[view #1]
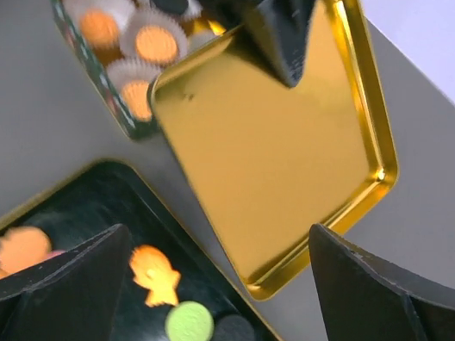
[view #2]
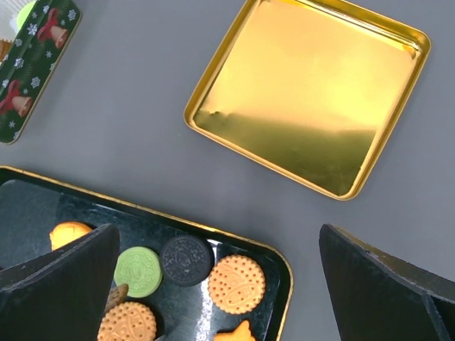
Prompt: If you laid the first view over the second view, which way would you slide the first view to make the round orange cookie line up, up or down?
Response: down

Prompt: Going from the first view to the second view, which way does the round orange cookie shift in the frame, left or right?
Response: right

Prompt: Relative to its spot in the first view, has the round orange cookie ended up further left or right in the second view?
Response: right

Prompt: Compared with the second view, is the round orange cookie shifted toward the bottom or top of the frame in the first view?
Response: top

